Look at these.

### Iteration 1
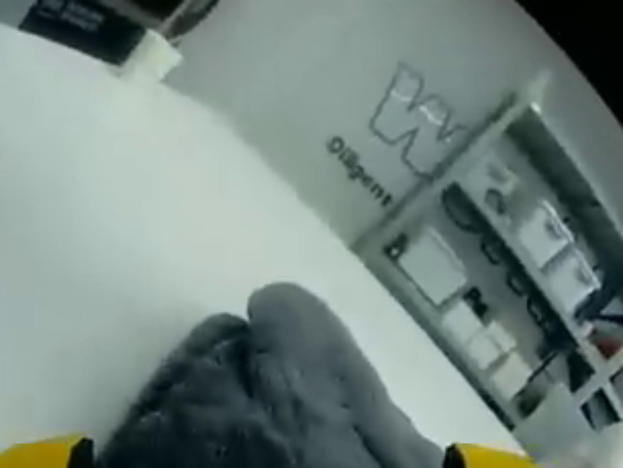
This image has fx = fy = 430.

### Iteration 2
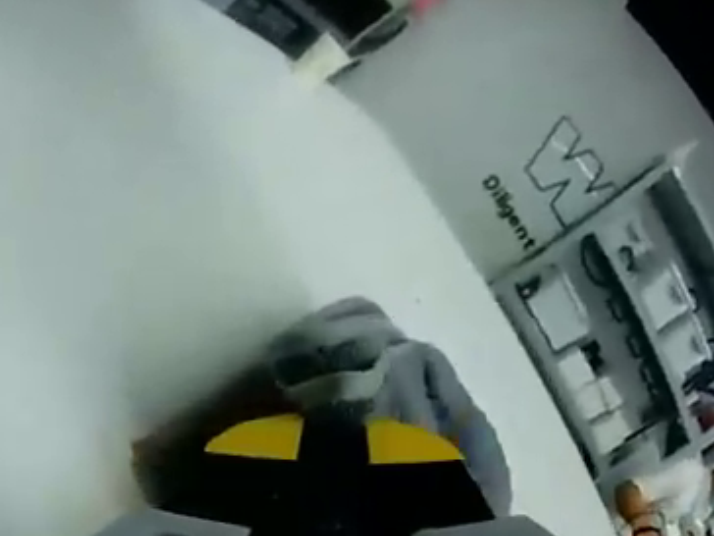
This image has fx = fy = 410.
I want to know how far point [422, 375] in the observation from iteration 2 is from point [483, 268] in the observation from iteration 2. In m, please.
Approximately 2.52 metres.
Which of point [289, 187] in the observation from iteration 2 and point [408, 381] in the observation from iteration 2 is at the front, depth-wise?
Point [408, 381] in the observation from iteration 2.
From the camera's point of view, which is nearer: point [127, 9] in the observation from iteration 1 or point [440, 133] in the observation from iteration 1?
Point [127, 9] in the observation from iteration 1.
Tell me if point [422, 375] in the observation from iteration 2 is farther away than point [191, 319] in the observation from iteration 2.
Yes.
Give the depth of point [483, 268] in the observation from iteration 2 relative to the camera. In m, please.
Approximately 2.62 metres.
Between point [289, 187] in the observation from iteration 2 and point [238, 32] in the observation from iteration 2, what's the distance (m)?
Approximately 0.33 metres.
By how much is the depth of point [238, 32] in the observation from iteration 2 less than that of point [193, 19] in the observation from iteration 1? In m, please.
1.75 metres.
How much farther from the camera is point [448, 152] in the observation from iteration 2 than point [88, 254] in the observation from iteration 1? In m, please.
2.37 metres.
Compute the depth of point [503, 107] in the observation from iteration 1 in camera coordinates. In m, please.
Approximately 2.51 metres.
